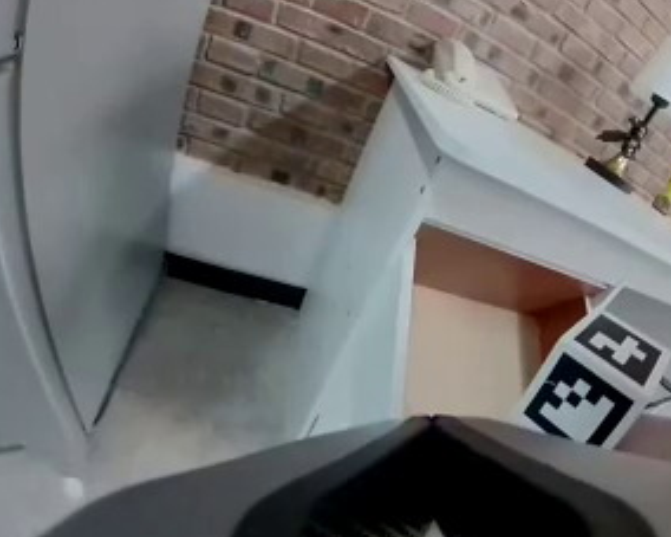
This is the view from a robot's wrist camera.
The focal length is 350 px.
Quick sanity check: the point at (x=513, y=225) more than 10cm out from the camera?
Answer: yes
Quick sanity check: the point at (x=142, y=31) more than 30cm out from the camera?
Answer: yes
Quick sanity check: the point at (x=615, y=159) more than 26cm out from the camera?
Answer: yes
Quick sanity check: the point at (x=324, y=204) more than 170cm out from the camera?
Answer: no
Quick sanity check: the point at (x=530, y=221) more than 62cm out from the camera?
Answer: no
